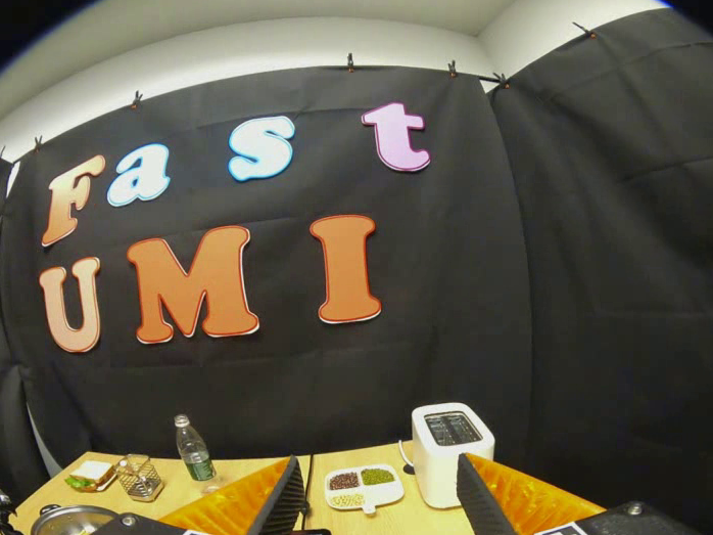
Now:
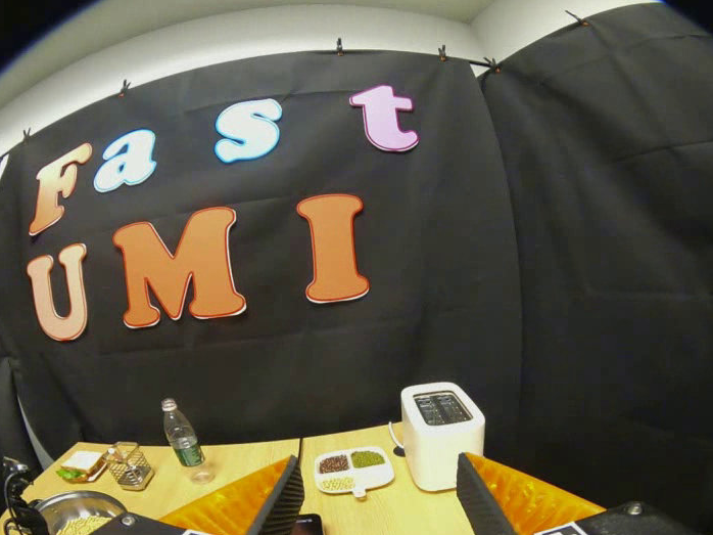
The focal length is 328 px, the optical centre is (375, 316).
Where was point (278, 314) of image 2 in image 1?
[291, 334]
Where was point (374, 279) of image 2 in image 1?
[386, 300]
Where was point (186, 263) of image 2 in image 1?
[200, 281]
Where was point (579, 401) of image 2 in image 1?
[588, 419]
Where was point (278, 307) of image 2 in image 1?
[291, 326]
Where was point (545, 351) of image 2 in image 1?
[555, 370]
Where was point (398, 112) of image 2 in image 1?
[410, 130]
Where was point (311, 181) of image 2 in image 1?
[324, 201]
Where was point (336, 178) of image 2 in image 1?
[349, 198]
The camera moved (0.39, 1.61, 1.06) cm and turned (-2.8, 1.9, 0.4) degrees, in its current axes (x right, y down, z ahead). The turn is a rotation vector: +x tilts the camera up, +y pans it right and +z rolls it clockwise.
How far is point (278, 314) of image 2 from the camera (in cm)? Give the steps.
Match in image 1: (291, 334)
Lens distortion: small
Corrected for the turn = (291, 334) rotated by (2.8, -1.9, -0.4) degrees = (280, 319)
Disparity in y = 319 - 314 = 5 px, too small to triangulate
Depth by eye ≈ 79.5 cm
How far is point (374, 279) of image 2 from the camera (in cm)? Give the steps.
Match in image 1: (386, 300)
Lens distortion: small
Corrected for the turn = (386, 300) rotated by (2.8, -1.9, -0.4) degrees = (375, 284)
Disparity in y = 284 - 279 = 5 px, too small to triangulate
Depth by eye ≈ 83.3 cm
